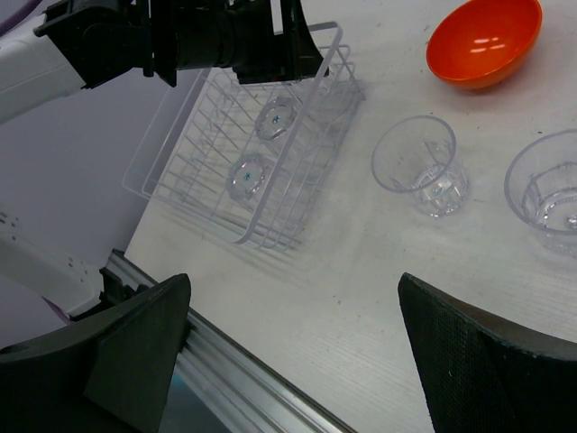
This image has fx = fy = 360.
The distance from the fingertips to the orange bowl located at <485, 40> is 41 centimetres.
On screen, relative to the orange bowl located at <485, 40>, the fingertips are lower.
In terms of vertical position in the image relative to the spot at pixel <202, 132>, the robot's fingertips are further down.
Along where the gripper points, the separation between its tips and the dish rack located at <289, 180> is 30 centimetres.
